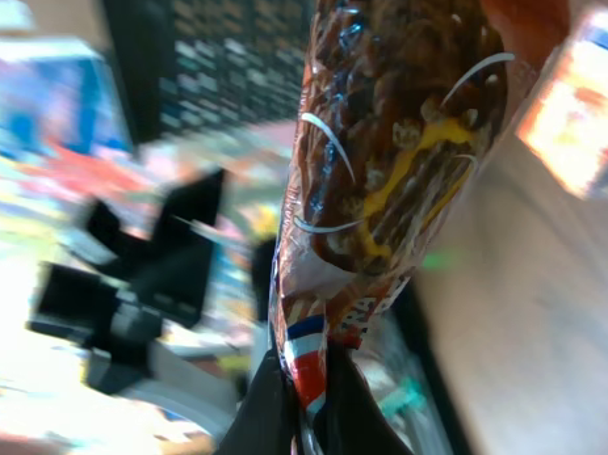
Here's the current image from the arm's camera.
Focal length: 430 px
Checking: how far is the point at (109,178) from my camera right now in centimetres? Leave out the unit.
100.3

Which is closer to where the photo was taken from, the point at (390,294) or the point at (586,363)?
point at (390,294)

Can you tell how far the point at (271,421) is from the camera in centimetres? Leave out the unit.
6.3

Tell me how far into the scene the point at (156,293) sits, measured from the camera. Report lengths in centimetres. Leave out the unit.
32.6

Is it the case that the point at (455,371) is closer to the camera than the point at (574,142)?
No.

